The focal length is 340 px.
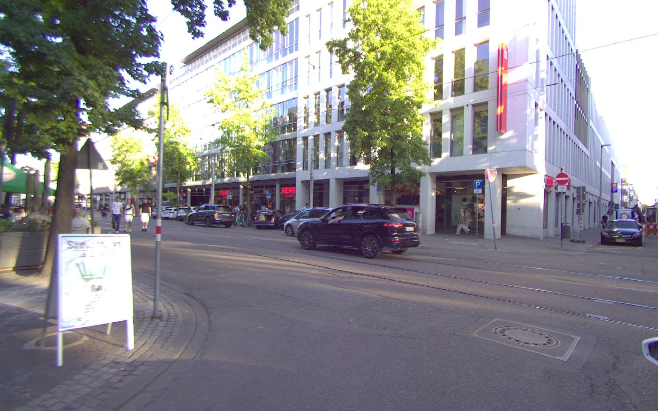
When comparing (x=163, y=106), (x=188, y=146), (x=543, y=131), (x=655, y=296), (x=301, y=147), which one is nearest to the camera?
(x=163, y=106)

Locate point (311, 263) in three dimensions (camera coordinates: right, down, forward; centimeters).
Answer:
(-55, 146, 914)

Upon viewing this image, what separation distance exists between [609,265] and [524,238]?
8662mm

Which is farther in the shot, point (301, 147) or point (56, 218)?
point (301, 147)

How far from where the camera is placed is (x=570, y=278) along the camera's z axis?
7.80 meters

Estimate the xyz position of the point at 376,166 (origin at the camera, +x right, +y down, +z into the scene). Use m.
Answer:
(2.57, -2.28, 19.53)

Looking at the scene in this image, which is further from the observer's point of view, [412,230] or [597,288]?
[412,230]

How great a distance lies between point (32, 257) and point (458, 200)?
22.5 meters

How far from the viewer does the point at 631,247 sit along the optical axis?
16205 millimetres

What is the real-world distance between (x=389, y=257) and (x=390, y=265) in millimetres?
1381

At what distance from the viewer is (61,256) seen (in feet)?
10.7

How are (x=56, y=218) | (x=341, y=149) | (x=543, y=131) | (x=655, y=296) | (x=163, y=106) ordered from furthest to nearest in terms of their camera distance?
(x=341, y=149)
(x=543, y=131)
(x=56, y=218)
(x=655, y=296)
(x=163, y=106)

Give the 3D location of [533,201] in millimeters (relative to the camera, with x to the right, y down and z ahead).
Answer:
(12164, -356, 20378)

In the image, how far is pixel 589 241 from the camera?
62.8ft

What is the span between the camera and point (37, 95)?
6.06 m

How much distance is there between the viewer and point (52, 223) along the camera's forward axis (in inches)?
275

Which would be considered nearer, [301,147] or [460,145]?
[460,145]

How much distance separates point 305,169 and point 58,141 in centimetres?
2235

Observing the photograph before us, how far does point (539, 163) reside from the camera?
67.2ft

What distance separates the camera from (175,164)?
3748 centimetres

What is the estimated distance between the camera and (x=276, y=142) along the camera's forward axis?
32125mm

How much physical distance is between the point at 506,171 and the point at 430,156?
4784 millimetres

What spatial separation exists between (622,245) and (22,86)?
2308 centimetres
